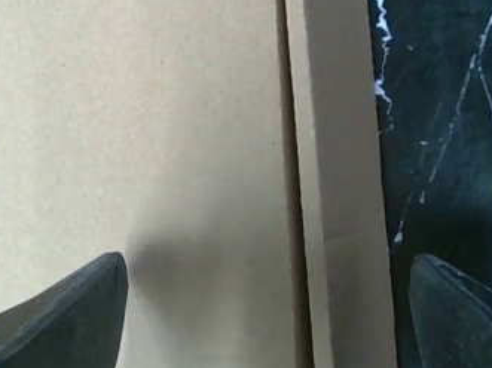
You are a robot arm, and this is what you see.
To center on the cardboard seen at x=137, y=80, the arm must translate left.
The cardboard lies ahead of the gripper tips, along the gripper axis, by 3.7 cm.
